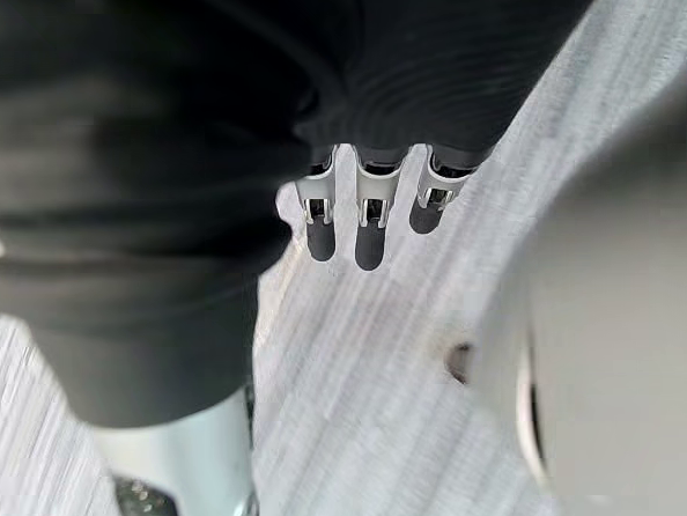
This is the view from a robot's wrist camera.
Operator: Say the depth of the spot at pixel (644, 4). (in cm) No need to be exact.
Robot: 48 centimetres
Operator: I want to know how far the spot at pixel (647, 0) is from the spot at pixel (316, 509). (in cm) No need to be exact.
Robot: 92 centimetres
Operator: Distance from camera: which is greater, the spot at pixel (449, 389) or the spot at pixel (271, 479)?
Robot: the spot at pixel (271, 479)
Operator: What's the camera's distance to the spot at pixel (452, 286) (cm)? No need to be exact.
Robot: 53 centimetres
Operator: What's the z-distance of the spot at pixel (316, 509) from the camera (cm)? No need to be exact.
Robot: 57 centimetres
